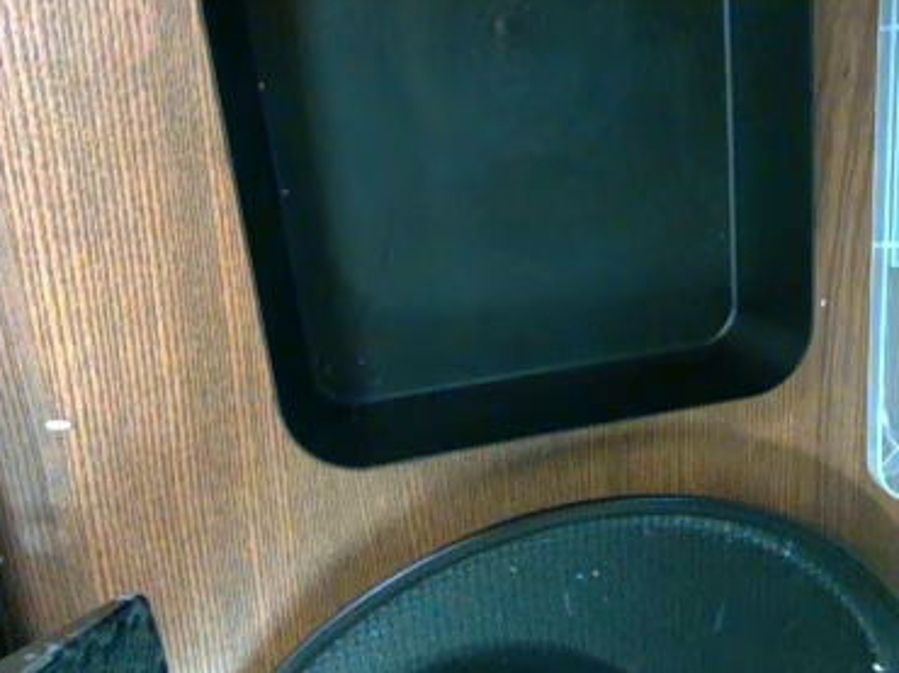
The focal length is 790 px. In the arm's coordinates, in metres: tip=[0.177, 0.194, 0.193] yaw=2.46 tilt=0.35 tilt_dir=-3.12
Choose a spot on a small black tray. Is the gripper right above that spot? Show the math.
Small black tray: at (518, 86)
Where the gripper would land: (401, 321)
Offset right in the picture ≈ 0.043 m
Offset up in the picture ≈ 0.083 m
Picture right, in the arm's axes = (cos(yaw), sin(yaw)) = (cos(2.46), sin(2.46)) = (-0.777, 0.630)
Picture up, in the arm's axes = (-sin(yaw), cos(yaw)) = (-0.630, -0.777)
Move = offset right * picture right + offset up * picture up = 0.043 * (-0.777, 0.630) + 0.083 * (-0.630, -0.777) = (-0.086, -0.037) m
New position = tip + move = (0.177, 0.194) + (-0.086, -0.037) = (0.091, 0.157) m
Length of the move = sqrt((-0.086)^2 + (-0.037)^2) = 0.094 m
Lined up (within 0.02 m)? 0.094 >= 0.02, so no
